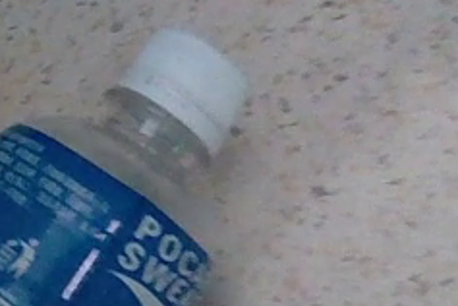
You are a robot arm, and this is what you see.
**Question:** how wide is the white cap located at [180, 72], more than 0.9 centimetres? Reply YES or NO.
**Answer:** YES

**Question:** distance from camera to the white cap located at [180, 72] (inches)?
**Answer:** roughly 6.9 inches

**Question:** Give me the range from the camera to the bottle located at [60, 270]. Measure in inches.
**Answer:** roughly 6.1 inches

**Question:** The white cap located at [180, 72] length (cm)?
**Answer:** roughly 2.7 centimetres

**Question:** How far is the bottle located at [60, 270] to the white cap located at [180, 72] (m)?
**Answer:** roughly 0.055 metres

